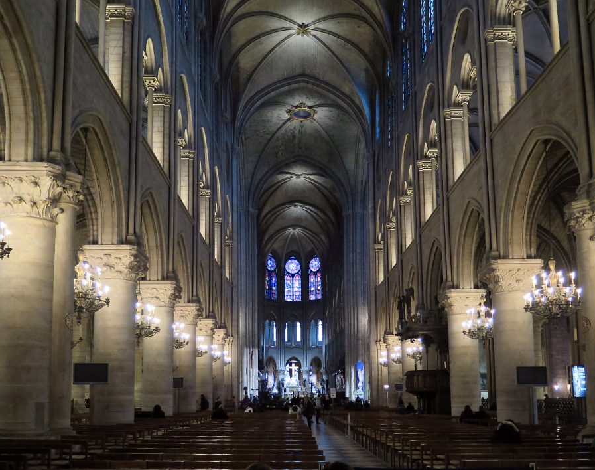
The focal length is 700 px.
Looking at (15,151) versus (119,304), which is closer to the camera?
(15,151)

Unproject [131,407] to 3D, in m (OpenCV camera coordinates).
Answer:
(-4.25, 4.42, 17.96)

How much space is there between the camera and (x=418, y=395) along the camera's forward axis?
2851cm

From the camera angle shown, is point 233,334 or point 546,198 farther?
point 233,334

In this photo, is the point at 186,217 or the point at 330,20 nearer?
the point at 186,217

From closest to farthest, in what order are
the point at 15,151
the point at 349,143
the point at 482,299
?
the point at 15,151 → the point at 482,299 → the point at 349,143

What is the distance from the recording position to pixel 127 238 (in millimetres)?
17752

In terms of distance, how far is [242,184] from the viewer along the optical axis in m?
55.9

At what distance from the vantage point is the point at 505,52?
63.9ft

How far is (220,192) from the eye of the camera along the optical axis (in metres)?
40.1

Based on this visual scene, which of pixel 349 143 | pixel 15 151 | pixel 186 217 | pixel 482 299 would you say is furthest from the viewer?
pixel 349 143

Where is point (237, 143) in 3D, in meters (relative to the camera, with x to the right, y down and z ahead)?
(-4.03, -6.15, 47.19)

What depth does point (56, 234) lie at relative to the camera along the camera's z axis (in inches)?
503

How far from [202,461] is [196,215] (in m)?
21.3

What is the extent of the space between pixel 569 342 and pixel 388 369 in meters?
9.82

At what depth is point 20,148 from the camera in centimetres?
1192

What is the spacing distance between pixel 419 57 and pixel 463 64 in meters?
7.08

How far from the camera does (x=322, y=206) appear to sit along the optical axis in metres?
69.4

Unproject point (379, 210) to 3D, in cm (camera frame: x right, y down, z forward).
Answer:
(508, -155, 4359)

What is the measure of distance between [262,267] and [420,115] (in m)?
51.8

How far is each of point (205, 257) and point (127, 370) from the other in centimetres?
1530

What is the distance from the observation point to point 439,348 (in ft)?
90.4

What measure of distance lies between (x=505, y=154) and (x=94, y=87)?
10486mm
